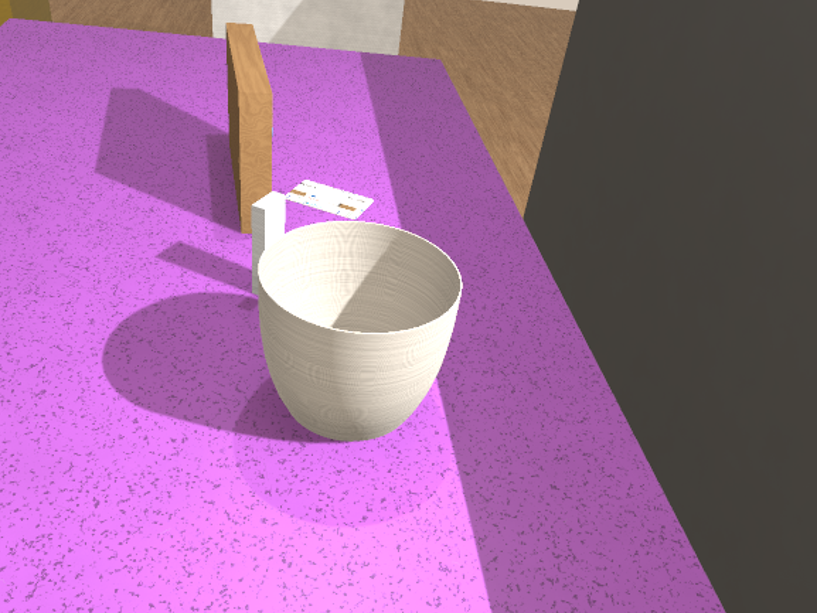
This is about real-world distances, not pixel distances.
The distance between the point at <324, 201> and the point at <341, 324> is 0.250 m.
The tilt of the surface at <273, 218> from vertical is 0°.
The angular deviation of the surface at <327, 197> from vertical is 90°.
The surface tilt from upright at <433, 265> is 1°.
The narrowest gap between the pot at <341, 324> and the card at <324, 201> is 0.213 m.
